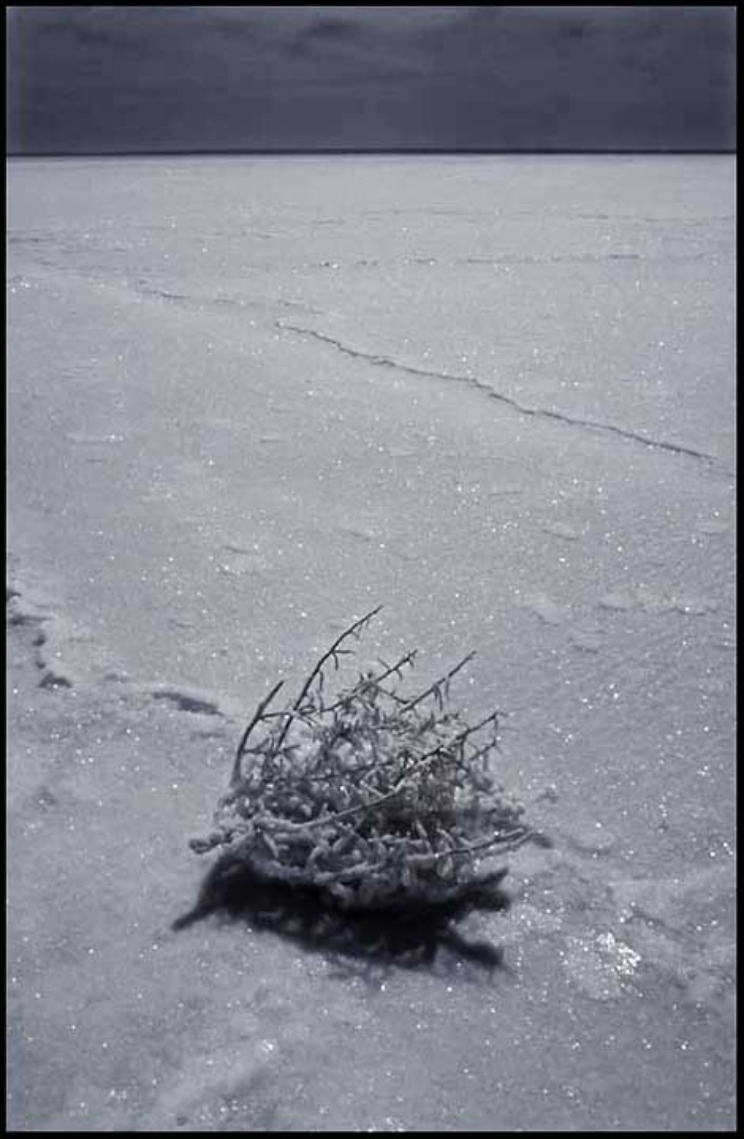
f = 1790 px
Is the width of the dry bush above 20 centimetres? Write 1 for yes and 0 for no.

1

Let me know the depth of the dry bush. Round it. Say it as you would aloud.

one hundred ninety-three centimetres

